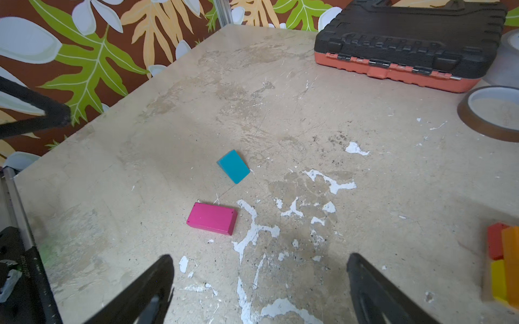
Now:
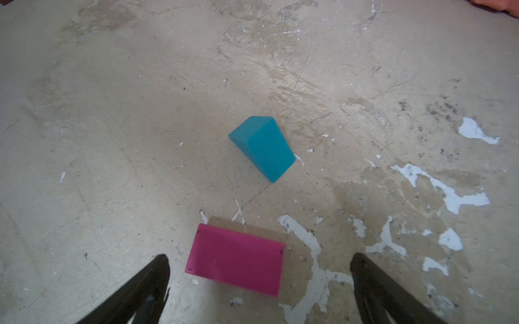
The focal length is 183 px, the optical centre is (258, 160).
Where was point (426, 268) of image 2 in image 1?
[312, 222]
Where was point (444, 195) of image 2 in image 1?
[330, 184]
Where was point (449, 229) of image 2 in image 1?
[329, 202]
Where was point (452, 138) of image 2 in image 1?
[340, 154]
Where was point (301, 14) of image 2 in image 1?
[264, 94]
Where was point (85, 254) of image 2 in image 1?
[141, 222]
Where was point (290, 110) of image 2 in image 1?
[250, 146]
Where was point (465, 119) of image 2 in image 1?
[350, 143]
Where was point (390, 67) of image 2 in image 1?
[311, 118]
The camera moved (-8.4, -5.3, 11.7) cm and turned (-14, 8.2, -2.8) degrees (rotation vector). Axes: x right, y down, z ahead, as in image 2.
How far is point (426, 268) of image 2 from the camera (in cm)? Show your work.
Same point in image 1: (312, 222)
Lens distortion: small, but non-square pixels can throw off triangulation
Depth by eye: about 12.4 cm
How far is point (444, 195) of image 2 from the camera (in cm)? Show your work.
Same point in image 1: (330, 184)
Lens distortion: small
Corrected for the turn = (330, 184) rotated by (14, -8.2, 2.8) degrees = (301, 142)
Parallax in x = 301 - 444 = -143 px
Pixels from centre = 301 - 258 = 43 px
Depth = (focal length * move right - pixels from centre * move ahead) / parallax = (183 * (-8.4) - 43 * 11.7) / (-143) = (-1537.2 - 503.1) / (-143) = -2040.3 / (-143) = 14.3 cm
